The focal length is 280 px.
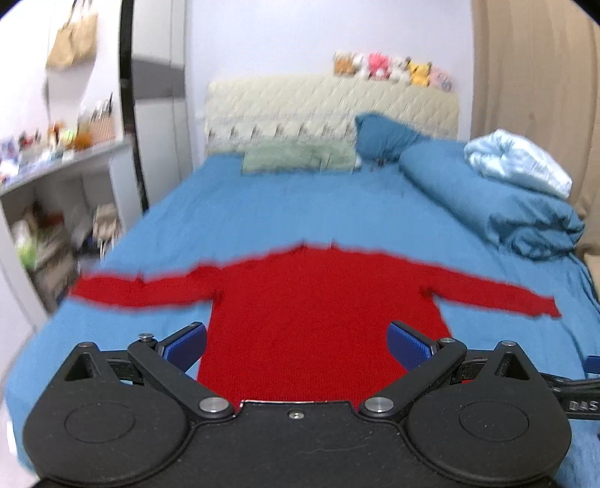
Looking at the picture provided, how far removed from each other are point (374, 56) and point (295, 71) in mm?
553

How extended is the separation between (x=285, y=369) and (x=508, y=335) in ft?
1.446

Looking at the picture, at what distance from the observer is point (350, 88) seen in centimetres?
151.7

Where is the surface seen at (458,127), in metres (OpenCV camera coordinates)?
(1.160, -0.980, 1.593)

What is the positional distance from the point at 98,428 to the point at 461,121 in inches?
88.34

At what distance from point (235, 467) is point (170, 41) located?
2.000 metres

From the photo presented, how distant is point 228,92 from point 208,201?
3.403ft

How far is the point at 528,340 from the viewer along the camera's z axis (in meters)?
0.406

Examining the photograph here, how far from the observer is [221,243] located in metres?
0.738

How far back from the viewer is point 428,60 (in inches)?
56.26

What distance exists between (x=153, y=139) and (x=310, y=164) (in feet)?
2.822

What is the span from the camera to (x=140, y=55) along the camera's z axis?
954mm

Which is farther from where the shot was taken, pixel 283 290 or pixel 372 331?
pixel 283 290

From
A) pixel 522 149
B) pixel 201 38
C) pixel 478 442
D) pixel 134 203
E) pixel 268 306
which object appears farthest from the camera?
pixel 201 38

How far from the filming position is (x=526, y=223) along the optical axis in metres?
0.641

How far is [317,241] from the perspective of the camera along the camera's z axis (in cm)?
74.5

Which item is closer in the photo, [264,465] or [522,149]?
[264,465]

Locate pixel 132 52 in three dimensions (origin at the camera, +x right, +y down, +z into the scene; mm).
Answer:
(-805, -1026, 879)

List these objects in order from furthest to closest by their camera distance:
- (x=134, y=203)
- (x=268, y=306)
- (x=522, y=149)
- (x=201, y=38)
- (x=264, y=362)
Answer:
(x=201, y=38) → (x=134, y=203) → (x=522, y=149) → (x=268, y=306) → (x=264, y=362)

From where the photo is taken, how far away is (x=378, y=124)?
4.936ft

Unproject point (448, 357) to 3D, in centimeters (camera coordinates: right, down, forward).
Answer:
(5.1, 3.2, 8.1)

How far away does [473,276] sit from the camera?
23.34 inches

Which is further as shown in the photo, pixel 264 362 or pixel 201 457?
pixel 264 362
